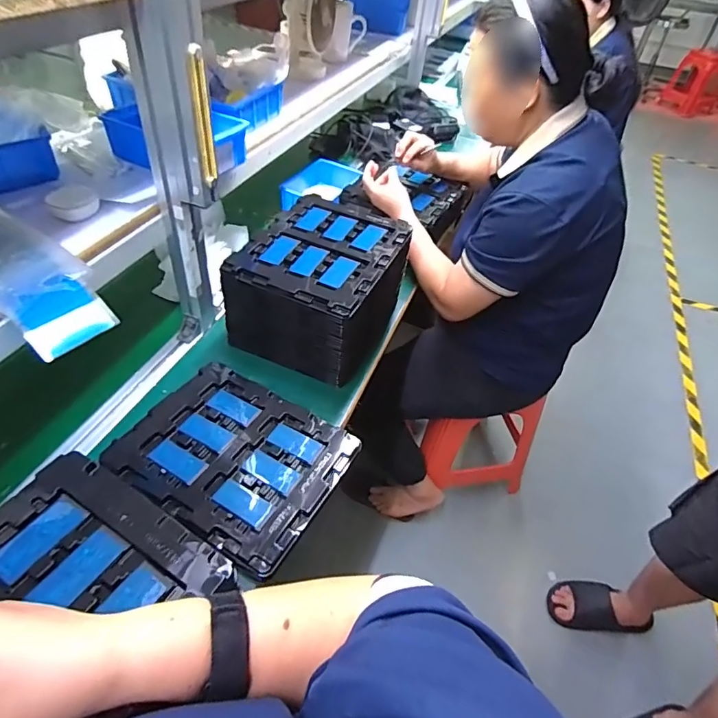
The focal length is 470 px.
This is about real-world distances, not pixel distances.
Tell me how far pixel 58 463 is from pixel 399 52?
1.530 metres

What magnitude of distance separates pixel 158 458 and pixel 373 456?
34.68 inches

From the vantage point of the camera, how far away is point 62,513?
439 mm

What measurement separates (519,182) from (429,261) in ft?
0.717

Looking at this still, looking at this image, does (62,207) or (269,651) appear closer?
(269,651)

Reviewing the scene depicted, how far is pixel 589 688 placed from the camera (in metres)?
1.243

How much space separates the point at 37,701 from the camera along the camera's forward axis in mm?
241

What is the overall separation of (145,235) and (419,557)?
1137mm

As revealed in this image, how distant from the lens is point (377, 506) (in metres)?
1.428

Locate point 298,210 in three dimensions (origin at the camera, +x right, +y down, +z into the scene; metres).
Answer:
(-0.111, -0.272, 0.866)

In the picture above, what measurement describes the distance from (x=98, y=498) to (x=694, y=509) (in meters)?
0.915

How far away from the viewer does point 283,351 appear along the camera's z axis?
2.570 feet

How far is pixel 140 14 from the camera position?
1.714 feet

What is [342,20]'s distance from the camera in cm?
130.8

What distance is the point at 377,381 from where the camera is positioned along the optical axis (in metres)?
1.370

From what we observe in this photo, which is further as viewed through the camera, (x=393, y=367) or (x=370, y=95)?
(x=370, y=95)

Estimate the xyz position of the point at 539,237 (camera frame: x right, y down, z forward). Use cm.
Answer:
(30.9, -20.8, 80.8)

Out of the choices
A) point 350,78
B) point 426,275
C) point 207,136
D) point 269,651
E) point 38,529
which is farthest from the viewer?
point 350,78

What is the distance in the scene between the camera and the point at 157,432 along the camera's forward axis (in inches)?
25.59

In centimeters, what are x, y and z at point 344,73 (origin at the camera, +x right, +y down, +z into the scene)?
(-3.7, -75.0, 124.3)

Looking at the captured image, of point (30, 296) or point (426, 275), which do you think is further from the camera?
point (426, 275)

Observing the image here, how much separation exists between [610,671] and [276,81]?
1.633 meters

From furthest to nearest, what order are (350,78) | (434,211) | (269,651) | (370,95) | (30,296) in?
(370,95), (350,78), (434,211), (30,296), (269,651)
